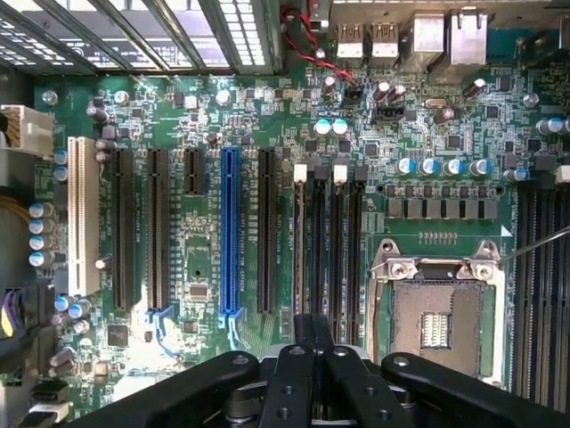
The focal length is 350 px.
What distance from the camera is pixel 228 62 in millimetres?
181

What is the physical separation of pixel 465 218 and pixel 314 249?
0.08 metres

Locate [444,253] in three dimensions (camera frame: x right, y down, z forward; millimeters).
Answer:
(90, 20, 196)

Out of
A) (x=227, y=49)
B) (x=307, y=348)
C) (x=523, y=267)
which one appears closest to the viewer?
(x=307, y=348)

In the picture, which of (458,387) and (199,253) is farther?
(199,253)

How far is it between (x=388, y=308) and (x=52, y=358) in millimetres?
190

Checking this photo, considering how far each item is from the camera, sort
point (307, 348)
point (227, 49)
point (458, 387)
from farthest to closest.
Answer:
point (227, 49), point (307, 348), point (458, 387)

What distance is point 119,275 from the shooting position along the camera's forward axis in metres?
0.20

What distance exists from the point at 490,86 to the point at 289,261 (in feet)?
0.49

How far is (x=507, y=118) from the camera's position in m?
0.19

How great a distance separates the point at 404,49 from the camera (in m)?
0.18

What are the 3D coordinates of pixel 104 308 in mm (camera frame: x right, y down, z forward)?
(-105, 53, 204)

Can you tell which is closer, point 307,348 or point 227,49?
point 307,348

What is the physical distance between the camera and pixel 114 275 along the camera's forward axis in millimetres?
193

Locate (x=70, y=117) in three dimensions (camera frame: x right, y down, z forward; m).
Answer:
(-0.123, -0.058, 0.200)

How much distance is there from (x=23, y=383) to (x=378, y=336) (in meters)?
0.19

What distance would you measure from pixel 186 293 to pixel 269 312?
5.0 centimetres

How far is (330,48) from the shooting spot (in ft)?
0.62

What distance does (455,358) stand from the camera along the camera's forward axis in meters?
0.20

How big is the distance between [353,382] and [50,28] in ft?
0.59

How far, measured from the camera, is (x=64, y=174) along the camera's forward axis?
193mm

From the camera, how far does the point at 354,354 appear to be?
0.11 metres

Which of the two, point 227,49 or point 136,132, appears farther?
point 136,132
